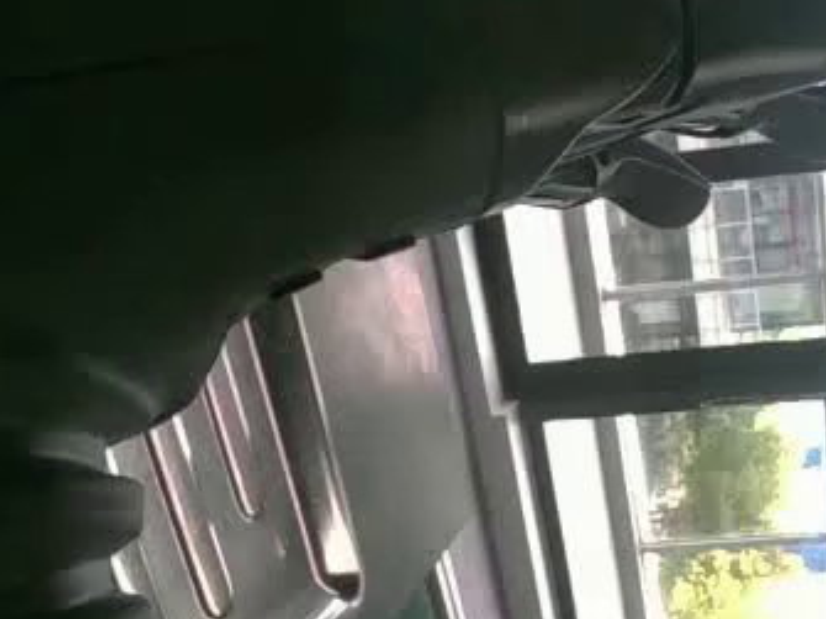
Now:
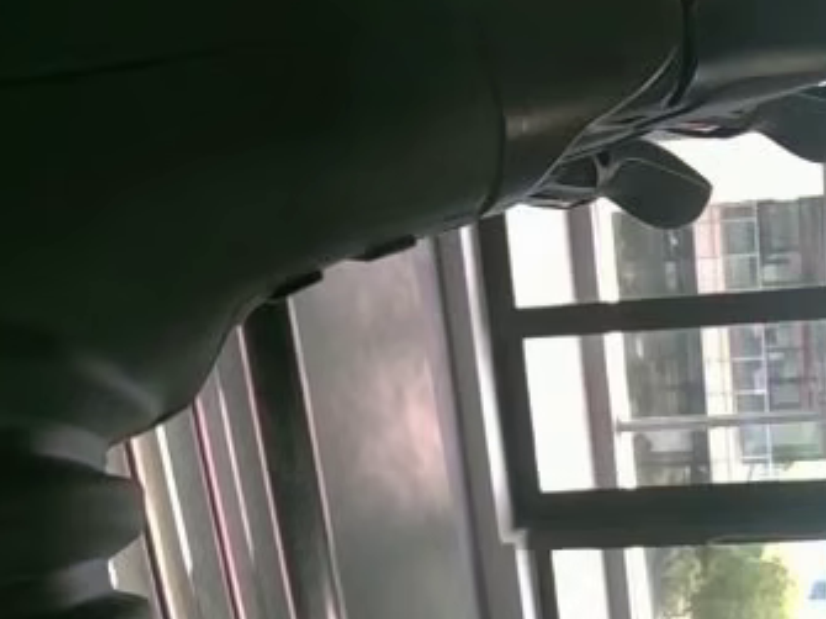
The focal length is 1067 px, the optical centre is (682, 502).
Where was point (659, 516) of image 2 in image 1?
[649, 383]
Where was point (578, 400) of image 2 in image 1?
[561, 269]
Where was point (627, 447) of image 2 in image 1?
[614, 316]
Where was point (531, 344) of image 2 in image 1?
[510, 212]
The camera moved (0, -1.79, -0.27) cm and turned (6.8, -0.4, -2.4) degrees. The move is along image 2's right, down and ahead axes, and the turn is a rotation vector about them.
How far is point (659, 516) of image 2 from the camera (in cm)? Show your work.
Same point in image 1: (649, 383)
Lens distortion: small
With the camera's turn undone = (649, 383) rotated by (-6.8, 0.4, 2.4) degrees = (659, 509)
Disparity in y = 509 - 516 = -7 px, too small to triangulate
Estimated depth ~ 297.3 cm
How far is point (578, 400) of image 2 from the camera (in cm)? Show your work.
Same point in image 1: (561, 269)
Lens distortion: small
With the camera's turn undone = (561, 269) rotated by (-6.8, 0.4, 2.4) degrees = (578, 394)
Disparity in y = 394 - 400 = -6 px, too small to triangulate
Estimated depth ~ 304.3 cm
